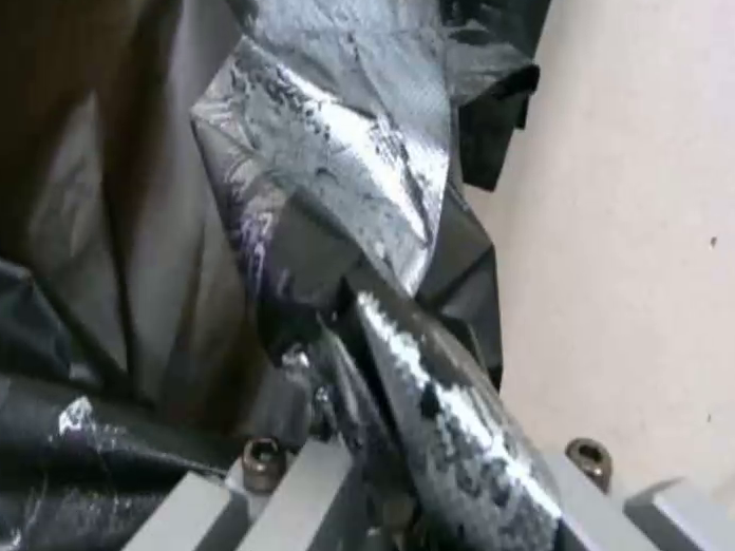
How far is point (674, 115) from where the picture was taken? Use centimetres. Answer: Roughly 40.1 centimetres from the viewpoint.
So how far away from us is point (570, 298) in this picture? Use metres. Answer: It's 0.502 metres away.
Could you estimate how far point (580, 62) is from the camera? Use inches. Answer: The depth is 16.2 inches.
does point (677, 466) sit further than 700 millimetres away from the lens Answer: nope
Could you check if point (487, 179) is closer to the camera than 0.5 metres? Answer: yep
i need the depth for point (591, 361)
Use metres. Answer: It's about 0.523 metres away.
